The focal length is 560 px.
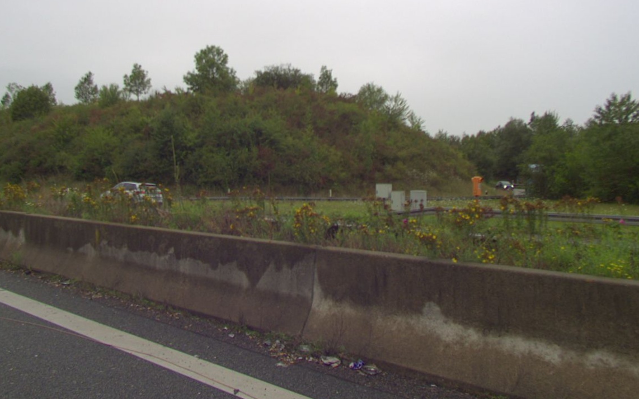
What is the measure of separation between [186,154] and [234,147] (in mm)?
5194

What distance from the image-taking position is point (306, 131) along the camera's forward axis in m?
62.3

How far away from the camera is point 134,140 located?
200 feet

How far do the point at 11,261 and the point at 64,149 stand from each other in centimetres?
6256

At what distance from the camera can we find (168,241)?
614 cm

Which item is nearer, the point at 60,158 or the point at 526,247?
the point at 526,247

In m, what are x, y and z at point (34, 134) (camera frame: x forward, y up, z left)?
(71.97, 8.52, 38.85)

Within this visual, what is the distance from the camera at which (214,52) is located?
252 feet

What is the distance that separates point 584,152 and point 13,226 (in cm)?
4004

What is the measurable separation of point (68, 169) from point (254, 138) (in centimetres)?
2188

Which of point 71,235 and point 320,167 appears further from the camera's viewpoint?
point 320,167

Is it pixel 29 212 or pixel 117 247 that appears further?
pixel 29 212

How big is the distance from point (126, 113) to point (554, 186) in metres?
44.9

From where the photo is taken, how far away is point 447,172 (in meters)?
72.0

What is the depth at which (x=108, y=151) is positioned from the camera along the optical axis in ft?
197

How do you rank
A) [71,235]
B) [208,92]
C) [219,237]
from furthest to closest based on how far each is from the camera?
1. [208,92]
2. [71,235]
3. [219,237]

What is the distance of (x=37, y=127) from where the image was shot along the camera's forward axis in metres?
72.5

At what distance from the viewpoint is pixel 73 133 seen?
66167 millimetres

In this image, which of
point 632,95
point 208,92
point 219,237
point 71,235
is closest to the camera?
point 219,237

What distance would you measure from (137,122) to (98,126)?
23.8ft

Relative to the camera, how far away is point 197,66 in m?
73.9

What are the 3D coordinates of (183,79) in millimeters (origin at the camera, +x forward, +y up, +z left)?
(74608, 16018, 18752)

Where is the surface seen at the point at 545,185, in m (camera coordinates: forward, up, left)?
(48.39, 1.21, -18.43)
